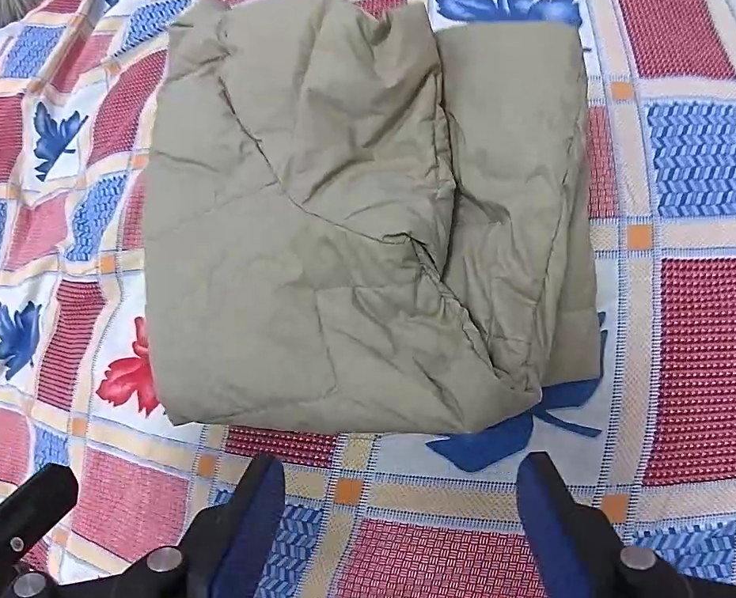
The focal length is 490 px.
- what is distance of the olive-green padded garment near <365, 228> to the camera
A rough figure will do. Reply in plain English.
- Depth: 24 centimetres.
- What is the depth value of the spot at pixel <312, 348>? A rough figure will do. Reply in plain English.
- 24 centimetres.
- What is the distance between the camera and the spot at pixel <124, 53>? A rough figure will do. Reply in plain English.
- That's 54 centimetres.
